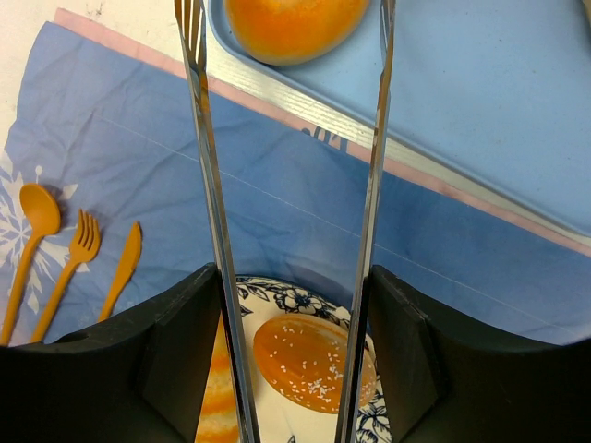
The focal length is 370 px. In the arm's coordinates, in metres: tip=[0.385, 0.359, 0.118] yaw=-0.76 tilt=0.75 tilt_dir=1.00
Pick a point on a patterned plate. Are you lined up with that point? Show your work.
Patterned plate: at (265, 297)
Going straight down, the gripper lands at: (321, 231)
Offset right in the picture ~ -0.039 m
Offset up in the picture ~ -0.047 m
Picture right, in the arm's axes = (cos(yaw), sin(yaw)) = (cos(-0.76), sin(-0.76)) = (0.725, -0.689)
Picture up, in the arm's axes = (-sin(yaw), cos(yaw)) = (0.689, 0.725)
Move = offset right * picture right + offset up * picture up = -0.039 * (0.725, -0.689) + (-0.047) * (0.689, 0.725) = (-0.061, -0.007) m
Target = tip + move = (0.385, 0.359) + (-0.061, -0.007) = (0.324, 0.352) m
Length of the move = sqrt((-0.061)**2 + (-0.007)**2) = 0.061 m
Lined up (within 0.02 m)? 0.061 >= 0.02, so no
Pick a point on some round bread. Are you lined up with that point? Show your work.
Round bread: at (283, 32)
Going straight down, the gripper lands at: (321, 231)
Offset right in the picture ~ -0.018 m
Offset up in the picture ~ 0.121 m
Picture right, in the arm's axes = (cos(yaw), sin(yaw)) = (cos(-0.76), sin(-0.76)) = (0.725, -0.689)
Picture up, in the arm's axes = (-sin(yaw), cos(yaw)) = (0.689, 0.725)
Move = offset right * picture right + offset up * picture up = -0.018 * (0.725, -0.689) + 0.121 * (0.689, 0.725) = (0.070, 0.100) m
Target = tip + move = (0.385, 0.359) + (0.070, 0.100) = (0.455, 0.459) m
Length of the move = sqrt(0.070**2 + 0.100**2) = 0.122 m
Lined up (within 0.02 m)? 0.122 >= 0.02, so no
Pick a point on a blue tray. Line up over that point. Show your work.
Blue tray: at (491, 80)
Going straight down, the gripper lands at: (321, 231)
Offset right in the picture ~ 0.105 m
Offset up in the picture ~ 0.096 m
Picture right, in the arm's axes = (cos(yaw), sin(yaw)) = (cos(-0.76), sin(-0.76)) = (0.725, -0.689)
Picture up, in the arm's axes = (-sin(yaw), cos(yaw)) = (0.689, 0.725)
Move = offset right * picture right + offset up * picture up = 0.105 * (0.725, -0.689) + 0.096 * (0.689, 0.725) = (0.142, -0.003) m
Target = tip + move = (0.385, 0.359) + (0.142, -0.003) = (0.527, 0.356) m
Length of the move = sqrt(0.142**2 + (-0.003)**2) = 0.142 m
Lined up already (within 0.02 m)? 0.142 >= 0.02, so no
